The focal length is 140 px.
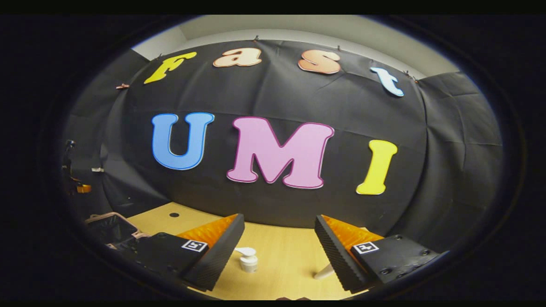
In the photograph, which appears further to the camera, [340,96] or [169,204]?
[169,204]

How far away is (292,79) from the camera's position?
481 mm

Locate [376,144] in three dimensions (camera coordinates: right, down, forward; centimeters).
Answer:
(44.0, -5.8, 47.5)

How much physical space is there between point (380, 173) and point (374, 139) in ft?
0.58

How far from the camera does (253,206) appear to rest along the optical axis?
0.55m

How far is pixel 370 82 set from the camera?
0.45m

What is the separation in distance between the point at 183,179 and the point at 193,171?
8.3cm

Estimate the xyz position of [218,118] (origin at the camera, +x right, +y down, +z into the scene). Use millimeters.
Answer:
(-211, -160, 502)

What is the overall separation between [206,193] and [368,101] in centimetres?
85.3

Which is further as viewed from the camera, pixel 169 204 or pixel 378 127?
pixel 169 204

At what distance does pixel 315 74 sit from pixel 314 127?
0.909 ft

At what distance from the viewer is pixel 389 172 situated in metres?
0.48

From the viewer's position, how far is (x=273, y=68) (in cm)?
48.1

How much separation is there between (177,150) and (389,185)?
3.330ft

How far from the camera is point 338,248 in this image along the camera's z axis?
65 mm

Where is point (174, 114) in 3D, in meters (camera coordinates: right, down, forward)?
(-0.461, -0.227, 0.498)

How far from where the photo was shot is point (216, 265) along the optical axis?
0.178ft

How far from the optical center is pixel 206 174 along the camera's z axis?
532mm

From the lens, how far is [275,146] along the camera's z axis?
0.50 meters

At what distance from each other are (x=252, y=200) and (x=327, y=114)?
19.19 inches
